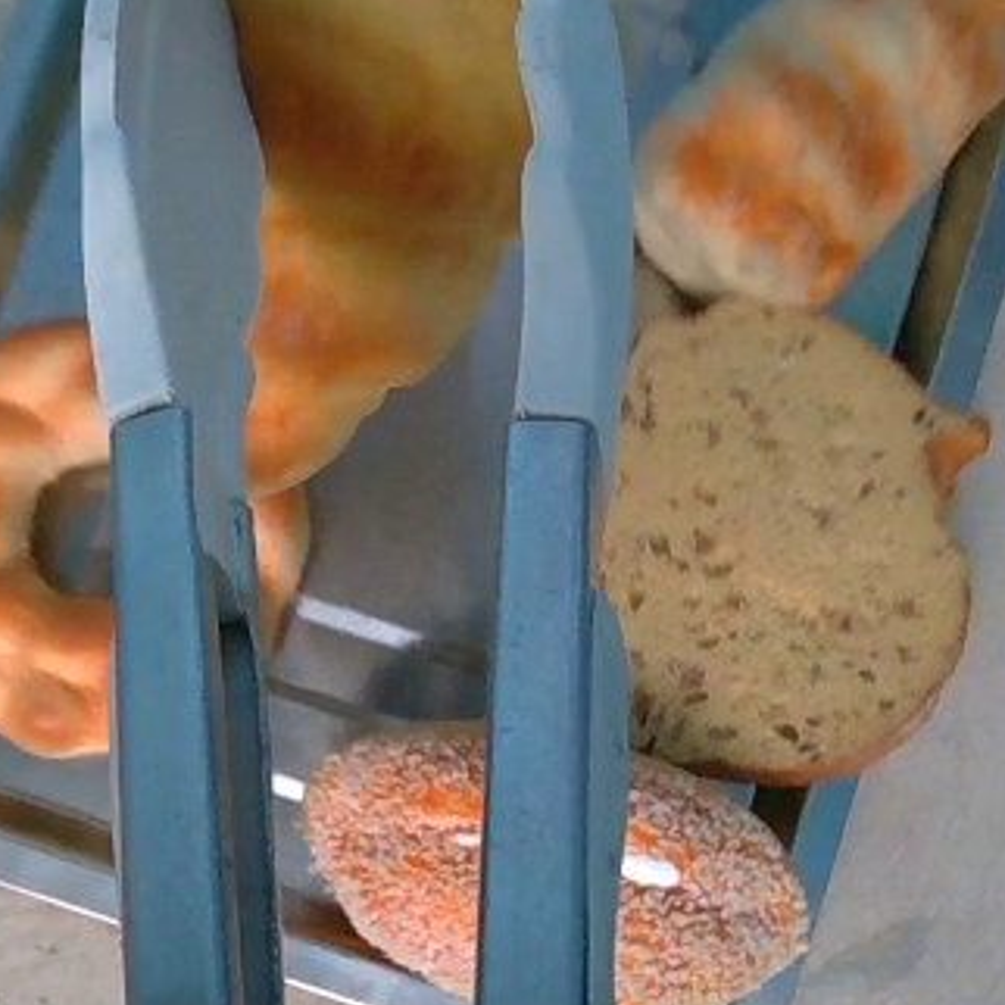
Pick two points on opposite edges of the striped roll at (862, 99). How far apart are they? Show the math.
Actual size ≈ 5.8 cm
Endpoints: (757, 9), (944, 170)
Apparent size = √((944 - 757)² + (170 - 9)²) = 247 px
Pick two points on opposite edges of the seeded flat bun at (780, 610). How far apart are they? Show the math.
Actual size ≈ 10.9 cm
Endpoints: (754, 780), (826, 315)
Apparent size = √((826 - 754)² + (780 - 315)²) = 471 px
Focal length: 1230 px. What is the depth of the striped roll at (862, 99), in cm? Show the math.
Distance = focal length · actual size / apparent size = 1230 · 5.8 / 247 = 28.9 cm
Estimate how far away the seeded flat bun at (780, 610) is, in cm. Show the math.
Distance = focal length · actual size / apparent size = 1230 · 10.9 / 471 = 28.5 cm
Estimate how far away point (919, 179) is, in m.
0.271
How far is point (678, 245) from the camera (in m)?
0.284
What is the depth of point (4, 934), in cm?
30.7
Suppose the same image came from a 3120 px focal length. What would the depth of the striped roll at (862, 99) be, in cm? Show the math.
Distance = focal length · actual size / apparent size = 3120 · 5.8 / 247 = 73.3 cm
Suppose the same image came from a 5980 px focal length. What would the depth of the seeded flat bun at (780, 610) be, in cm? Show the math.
Distance = focal length · actual size / apparent size = 5980 · 10.9 / 471 = 138.4 cm
